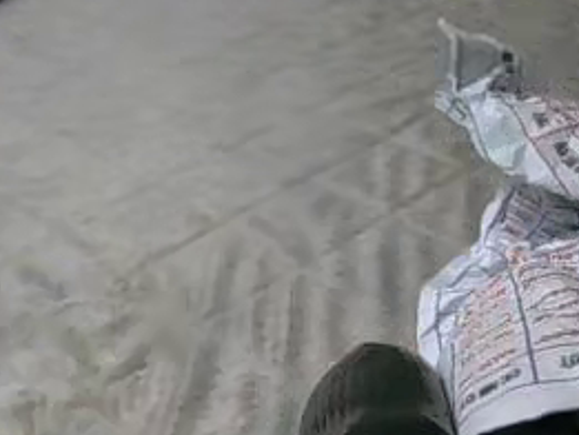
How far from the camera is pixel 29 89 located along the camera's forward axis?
100.5cm

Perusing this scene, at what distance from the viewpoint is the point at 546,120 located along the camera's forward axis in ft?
0.423

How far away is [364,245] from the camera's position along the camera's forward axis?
69.9 centimetres

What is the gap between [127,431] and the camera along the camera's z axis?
22.41 inches

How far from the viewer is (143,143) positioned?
881mm

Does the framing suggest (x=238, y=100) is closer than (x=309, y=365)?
No

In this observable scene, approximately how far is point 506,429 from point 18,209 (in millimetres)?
785

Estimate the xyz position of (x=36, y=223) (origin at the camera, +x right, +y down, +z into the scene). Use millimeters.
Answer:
(-214, 8, 790)

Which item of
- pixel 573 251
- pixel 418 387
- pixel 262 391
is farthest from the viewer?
pixel 262 391

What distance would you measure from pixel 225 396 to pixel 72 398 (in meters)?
0.104

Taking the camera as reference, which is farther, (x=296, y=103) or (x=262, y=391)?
(x=296, y=103)

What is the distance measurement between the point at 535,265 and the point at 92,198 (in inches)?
28.98

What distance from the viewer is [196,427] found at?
0.564m

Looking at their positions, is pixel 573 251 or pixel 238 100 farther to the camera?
pixel 238 100

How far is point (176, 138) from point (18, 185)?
0.148m

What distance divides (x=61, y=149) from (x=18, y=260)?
174 millimetres

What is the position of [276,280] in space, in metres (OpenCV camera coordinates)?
(-0.009, 0.049, 0.677)

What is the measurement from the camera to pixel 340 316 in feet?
2.082

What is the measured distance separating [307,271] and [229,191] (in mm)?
139

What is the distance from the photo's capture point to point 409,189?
0.755m

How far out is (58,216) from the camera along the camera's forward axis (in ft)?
2.607

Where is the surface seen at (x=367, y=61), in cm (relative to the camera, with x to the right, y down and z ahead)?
(8.2, -16.0, 95.9)

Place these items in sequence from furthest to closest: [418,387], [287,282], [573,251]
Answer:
[287,282] > [573,251] > [418,387]
